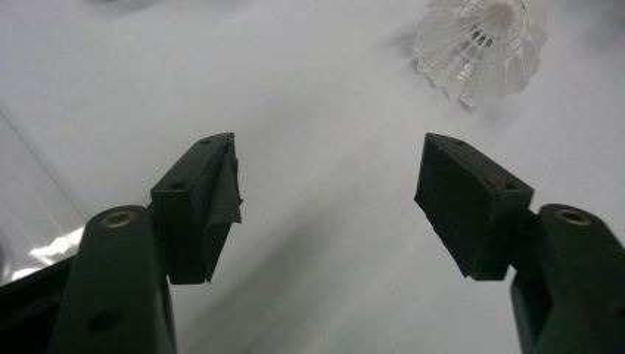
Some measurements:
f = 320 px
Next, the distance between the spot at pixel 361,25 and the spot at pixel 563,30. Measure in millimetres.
Around 154 mm.
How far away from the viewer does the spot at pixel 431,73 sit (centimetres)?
Around 18.9 cm.
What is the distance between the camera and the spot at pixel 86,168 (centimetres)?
Around 13.5 cm.
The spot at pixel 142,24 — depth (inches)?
Around 6.5 in.
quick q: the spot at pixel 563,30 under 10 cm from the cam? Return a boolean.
False
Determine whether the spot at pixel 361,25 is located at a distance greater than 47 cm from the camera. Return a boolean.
False
